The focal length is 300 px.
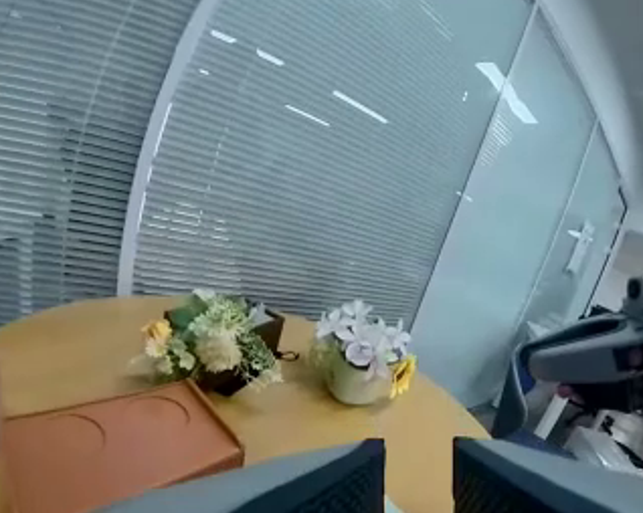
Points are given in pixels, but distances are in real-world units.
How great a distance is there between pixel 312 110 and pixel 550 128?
56.59 inches

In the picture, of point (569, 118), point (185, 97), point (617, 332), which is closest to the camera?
point (617, 332)

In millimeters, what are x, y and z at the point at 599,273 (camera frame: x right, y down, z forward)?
(3340, 134, 2699)

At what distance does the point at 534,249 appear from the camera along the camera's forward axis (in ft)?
5.52

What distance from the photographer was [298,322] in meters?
0.92

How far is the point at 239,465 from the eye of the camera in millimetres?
328

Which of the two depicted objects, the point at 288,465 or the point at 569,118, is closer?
the point at 288,465

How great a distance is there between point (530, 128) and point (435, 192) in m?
0.76

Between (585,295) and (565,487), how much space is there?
12.753 ft

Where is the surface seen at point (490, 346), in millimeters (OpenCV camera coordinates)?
(1123, 617, 1792)

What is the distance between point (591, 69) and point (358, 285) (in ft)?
7.05

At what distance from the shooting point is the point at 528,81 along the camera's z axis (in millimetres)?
1192

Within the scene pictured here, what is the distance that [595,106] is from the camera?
1.51 metres

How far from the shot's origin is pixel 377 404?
58.9cm

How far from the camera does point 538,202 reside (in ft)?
5.05

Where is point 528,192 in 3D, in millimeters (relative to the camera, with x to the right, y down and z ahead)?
(1148, -404, 1463)

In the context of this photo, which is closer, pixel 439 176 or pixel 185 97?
pixel 185 97

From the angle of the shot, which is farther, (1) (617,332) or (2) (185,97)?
(2) (185,97)

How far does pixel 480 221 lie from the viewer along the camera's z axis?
134.5cm

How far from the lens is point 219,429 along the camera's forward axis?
1.152 ft

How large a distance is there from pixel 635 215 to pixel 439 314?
359.0 centimetres

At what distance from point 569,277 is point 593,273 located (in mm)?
900

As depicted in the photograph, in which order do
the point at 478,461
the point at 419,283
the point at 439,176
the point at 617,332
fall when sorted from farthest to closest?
the point at 419,283 → the point at 439,176 → the point at 617,332 → the point at 478,461
